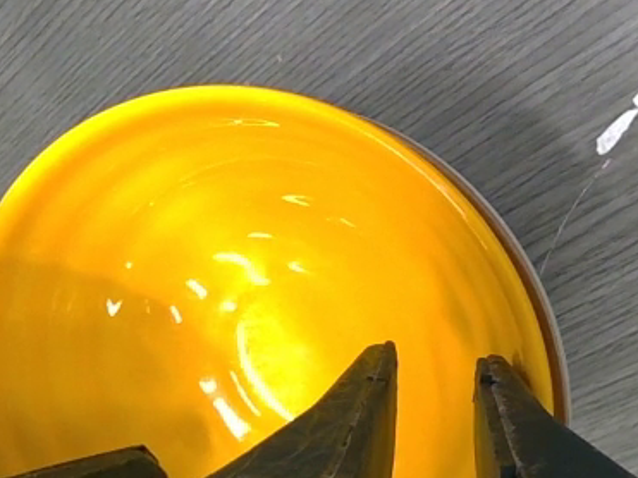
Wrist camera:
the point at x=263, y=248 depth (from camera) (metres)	0.185
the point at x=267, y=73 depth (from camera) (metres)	0.229
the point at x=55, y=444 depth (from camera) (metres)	0.184
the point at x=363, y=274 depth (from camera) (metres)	0.177
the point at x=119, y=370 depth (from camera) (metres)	0.189
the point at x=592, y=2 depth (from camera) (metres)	0.178
